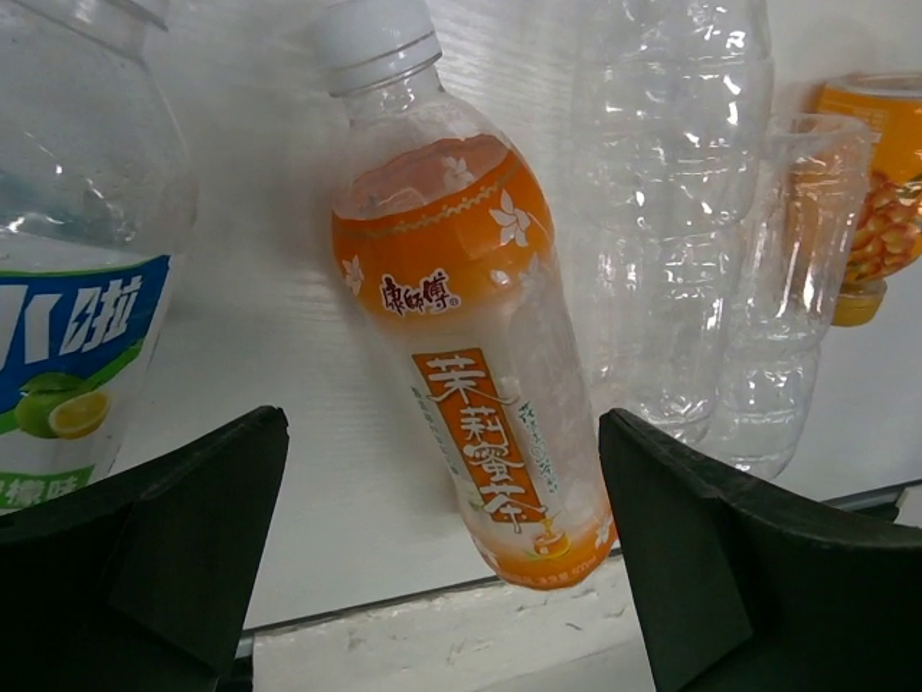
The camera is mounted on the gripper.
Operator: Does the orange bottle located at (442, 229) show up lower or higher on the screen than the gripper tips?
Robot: Higher.
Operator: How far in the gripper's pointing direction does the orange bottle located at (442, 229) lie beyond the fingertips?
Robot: Approx. 0.03 metres.
